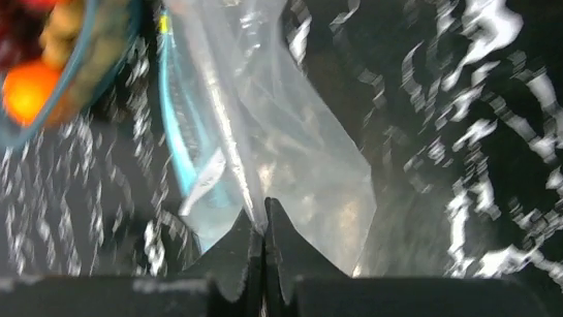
Query: Should you shift left or right to be lined up with the orange seen at (29, 85)?
Result: Left.
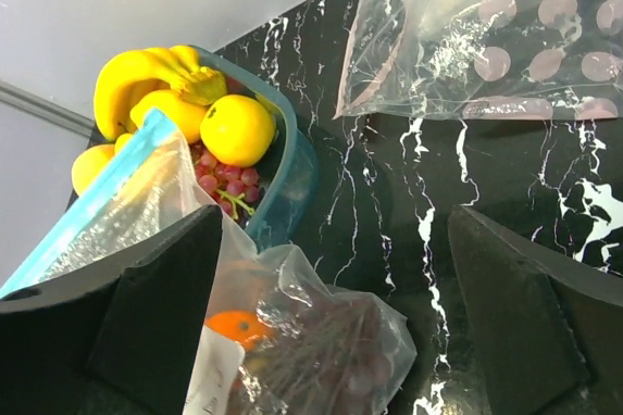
Query: Should you shift left or right to be lined up with the bag seen at (510, 7)?
Result: Right.
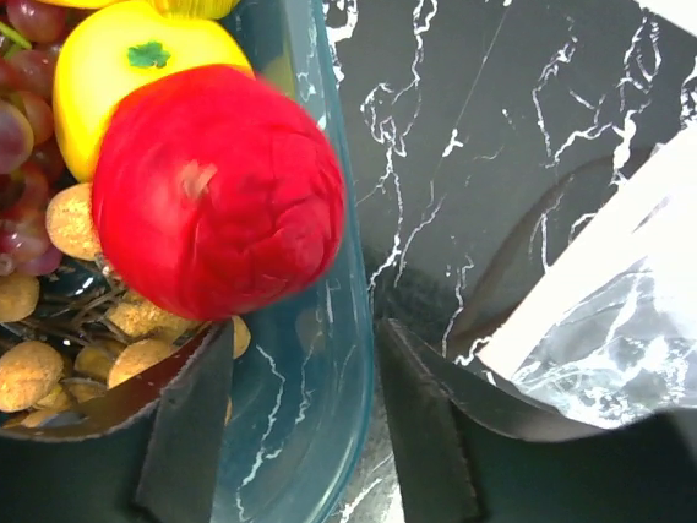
Query: Should you shift left or right to be lined up with the yellow fruit seen at (126, 47)?
Result: Left.
